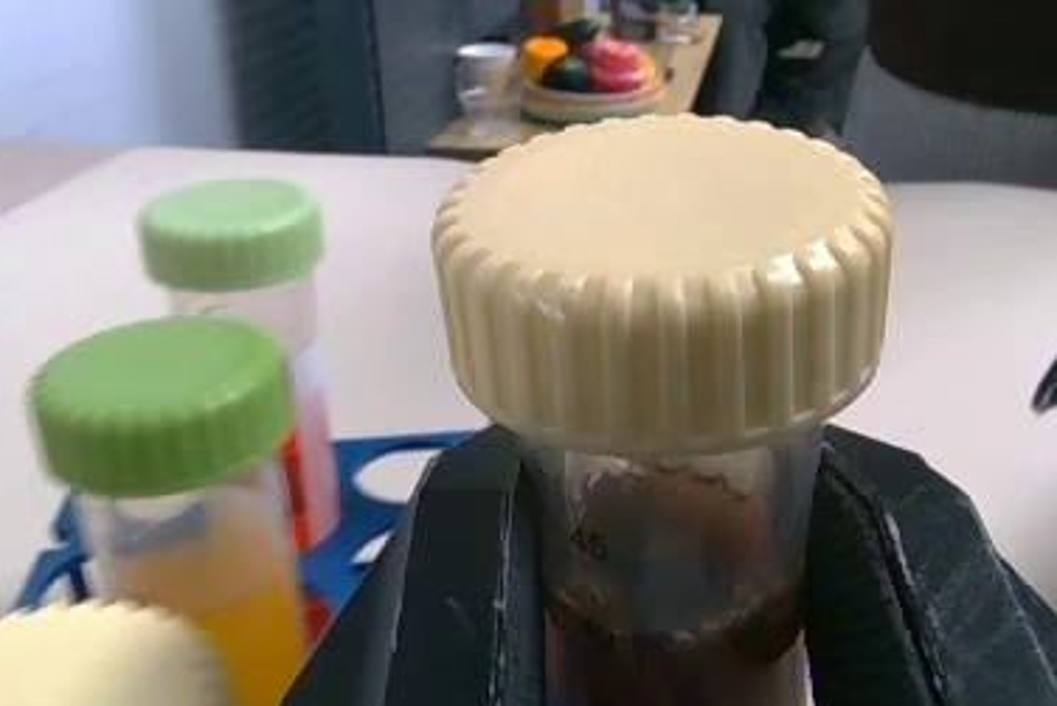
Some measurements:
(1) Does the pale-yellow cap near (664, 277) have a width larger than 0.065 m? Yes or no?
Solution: No.
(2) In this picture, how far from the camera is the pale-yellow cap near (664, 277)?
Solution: I'd say 0.068 m.
